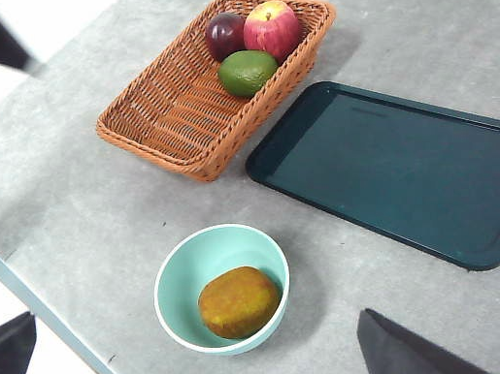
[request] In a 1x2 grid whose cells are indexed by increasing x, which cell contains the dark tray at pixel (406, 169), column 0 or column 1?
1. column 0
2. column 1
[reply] 2
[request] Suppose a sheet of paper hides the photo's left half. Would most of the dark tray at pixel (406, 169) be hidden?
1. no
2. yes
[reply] 1
